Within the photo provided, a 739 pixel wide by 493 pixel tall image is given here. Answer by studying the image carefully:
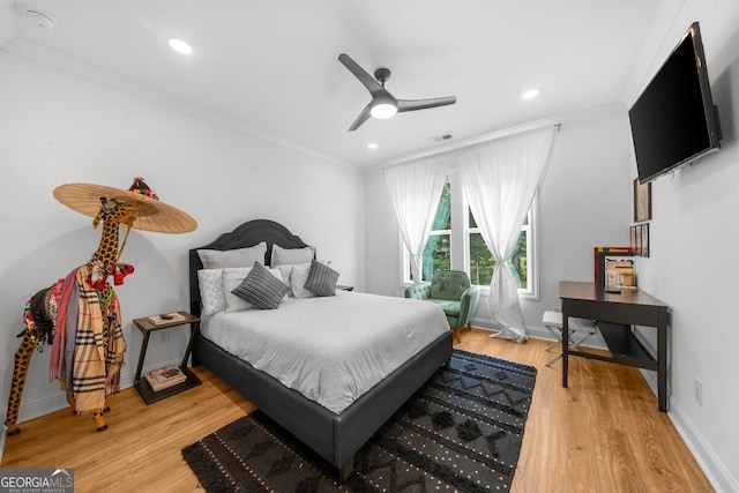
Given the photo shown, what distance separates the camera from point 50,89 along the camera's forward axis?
2.09 m

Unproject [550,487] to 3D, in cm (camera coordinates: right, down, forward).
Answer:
(91, 121, 136)

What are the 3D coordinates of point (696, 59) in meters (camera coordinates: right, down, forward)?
(1.59, -0.91, 1.32)

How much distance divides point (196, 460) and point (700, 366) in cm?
293

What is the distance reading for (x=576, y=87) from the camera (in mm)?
2656

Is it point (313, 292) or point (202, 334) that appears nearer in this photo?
point (202, 334)

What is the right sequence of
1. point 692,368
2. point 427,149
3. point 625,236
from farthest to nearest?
point 427,149 → point 625,236 → point 692,368

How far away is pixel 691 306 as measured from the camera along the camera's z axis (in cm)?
166

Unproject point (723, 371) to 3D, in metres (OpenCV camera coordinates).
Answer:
(1.73, 0.61, 1.33)

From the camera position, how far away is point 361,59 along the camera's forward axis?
2188 mm

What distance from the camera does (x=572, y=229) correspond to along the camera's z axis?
3.23m

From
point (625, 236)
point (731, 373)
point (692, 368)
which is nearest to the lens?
point (731, 373)

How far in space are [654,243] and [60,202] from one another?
4.67 metres

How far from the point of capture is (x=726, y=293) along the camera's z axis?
131cm

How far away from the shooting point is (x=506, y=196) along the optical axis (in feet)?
11.7

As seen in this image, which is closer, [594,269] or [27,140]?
[27,140]

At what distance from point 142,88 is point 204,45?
0.99m

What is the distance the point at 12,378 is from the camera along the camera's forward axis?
189cm

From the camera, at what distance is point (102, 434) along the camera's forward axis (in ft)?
5.91

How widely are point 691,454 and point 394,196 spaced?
3.95 metres

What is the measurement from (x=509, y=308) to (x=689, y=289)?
193 centimetres

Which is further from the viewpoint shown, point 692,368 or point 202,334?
point 202,334

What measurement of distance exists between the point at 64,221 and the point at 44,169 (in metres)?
0.40
